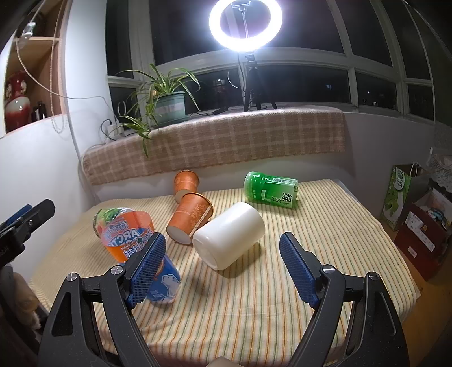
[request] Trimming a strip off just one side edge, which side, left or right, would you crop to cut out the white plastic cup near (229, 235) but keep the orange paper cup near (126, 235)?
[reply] right
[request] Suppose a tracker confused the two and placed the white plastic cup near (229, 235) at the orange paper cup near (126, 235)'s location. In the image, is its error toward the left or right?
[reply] left
